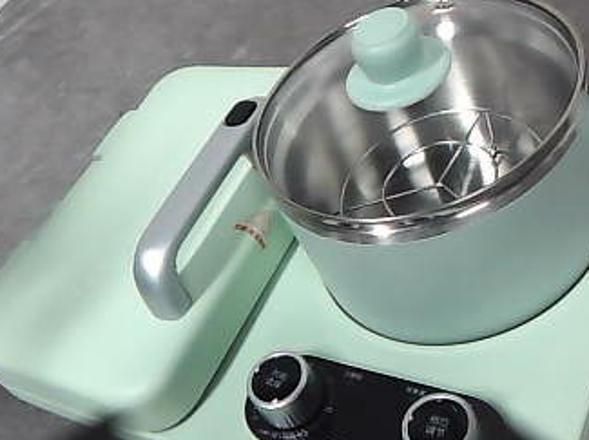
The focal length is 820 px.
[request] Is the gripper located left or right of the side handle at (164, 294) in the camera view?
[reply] Right
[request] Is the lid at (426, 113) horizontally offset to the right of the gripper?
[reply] Yes
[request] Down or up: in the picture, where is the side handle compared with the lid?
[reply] Down
